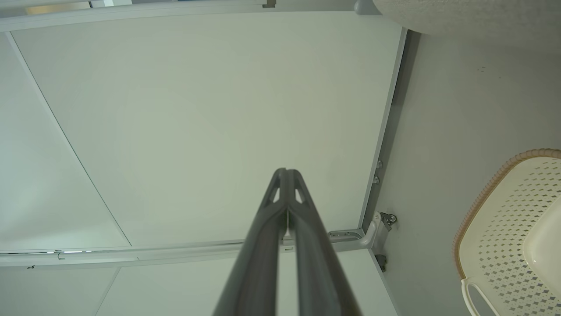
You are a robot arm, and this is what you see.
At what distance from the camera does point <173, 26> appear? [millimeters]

~613 mm.

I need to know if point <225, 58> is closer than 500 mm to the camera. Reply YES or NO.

NO.

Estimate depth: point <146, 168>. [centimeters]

~84.4 cm.

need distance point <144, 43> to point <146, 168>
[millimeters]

~457 mm.

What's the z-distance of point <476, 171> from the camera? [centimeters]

~51.3 cm.

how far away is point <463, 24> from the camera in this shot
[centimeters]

~20.9 cm.

